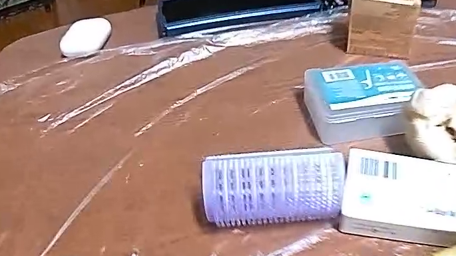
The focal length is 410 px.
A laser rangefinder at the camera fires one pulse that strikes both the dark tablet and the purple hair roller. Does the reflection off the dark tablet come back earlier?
no
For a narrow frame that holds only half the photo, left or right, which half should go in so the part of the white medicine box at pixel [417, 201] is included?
right
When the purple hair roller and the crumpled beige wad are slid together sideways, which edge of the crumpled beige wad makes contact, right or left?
left
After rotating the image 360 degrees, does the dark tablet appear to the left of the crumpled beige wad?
yes
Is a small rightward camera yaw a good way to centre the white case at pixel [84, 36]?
no
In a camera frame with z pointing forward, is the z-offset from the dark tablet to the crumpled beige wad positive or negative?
negative
